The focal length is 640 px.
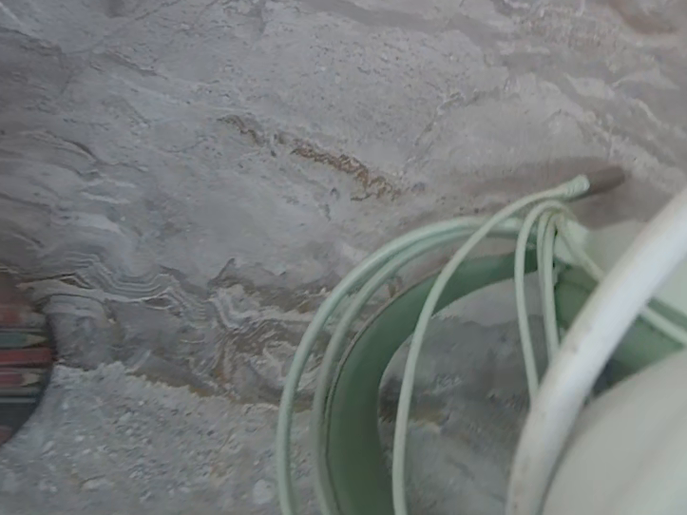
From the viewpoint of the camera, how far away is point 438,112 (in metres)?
0.370

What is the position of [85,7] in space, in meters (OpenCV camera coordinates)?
(-0.163, -0.160, 0.488)

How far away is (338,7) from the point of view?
0.422 metres

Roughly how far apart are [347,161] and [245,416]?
13.7 cm

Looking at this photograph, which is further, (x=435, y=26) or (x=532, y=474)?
(x=435, y=26)

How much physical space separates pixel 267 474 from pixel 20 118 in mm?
274

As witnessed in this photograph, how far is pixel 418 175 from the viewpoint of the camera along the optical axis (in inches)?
14.16

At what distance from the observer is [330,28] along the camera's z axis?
0.418m

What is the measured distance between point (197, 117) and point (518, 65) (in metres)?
0.196

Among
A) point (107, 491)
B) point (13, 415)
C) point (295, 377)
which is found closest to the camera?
point (295, 377)

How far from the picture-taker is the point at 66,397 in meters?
0.382

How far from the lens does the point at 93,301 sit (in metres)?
0.398

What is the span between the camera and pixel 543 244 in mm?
249

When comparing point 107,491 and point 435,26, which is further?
point 435,26

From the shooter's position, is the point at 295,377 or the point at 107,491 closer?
the point at 295,377

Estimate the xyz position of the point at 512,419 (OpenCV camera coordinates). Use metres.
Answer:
(0.081, 0.072, 0.297)

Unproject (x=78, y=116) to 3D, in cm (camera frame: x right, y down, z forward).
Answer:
(-15.3, -8.4, 45.3)

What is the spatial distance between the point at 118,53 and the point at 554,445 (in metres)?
0.440

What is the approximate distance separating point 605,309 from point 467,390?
240mm

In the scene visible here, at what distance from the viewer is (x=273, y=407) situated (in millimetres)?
342

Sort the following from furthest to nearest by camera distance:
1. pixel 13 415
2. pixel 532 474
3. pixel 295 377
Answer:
pixel 13 415
pixel 295 377
pixel 532 474

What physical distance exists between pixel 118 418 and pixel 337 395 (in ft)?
0.453

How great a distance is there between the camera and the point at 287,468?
29.6 cm
